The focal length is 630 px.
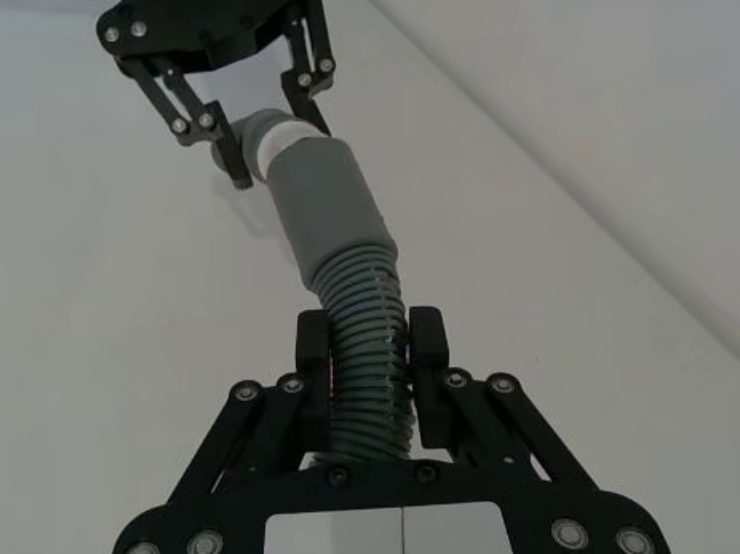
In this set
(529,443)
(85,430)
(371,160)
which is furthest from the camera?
(371,160)

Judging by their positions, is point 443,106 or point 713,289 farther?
point 443,106

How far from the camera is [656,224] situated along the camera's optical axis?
410 mm

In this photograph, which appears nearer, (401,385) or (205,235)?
(401,385)

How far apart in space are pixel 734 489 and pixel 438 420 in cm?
23.3

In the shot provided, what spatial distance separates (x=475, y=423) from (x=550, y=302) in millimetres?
249

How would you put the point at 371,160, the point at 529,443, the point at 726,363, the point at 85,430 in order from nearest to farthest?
the point at 529,443 → the point at 85,430 → the point at 726,363 → the point at 371,160

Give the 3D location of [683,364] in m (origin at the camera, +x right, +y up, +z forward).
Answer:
(0.174, -0.049, 0.356)

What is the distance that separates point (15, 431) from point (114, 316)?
0.250 ft

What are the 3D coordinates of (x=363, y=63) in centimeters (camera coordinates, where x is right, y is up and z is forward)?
(-0.6, 18.6, 54.0)

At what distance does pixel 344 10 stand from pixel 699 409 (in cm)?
47.6

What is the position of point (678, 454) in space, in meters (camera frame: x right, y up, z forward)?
(0.153, -0.088, 0.318)

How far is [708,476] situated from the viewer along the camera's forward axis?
0.312 m

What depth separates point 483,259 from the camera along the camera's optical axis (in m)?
0.395

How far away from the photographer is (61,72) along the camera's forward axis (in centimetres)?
49.2

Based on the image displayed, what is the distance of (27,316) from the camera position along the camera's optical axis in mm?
335

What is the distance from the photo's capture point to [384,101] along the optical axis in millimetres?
505

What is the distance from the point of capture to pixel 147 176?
16.43 inches

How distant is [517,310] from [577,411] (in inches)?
2.69

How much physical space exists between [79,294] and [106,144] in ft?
0.458

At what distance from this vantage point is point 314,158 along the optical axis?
0.188 m

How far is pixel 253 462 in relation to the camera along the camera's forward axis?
0.133 m

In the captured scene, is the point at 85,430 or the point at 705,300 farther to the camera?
the point at 705,300
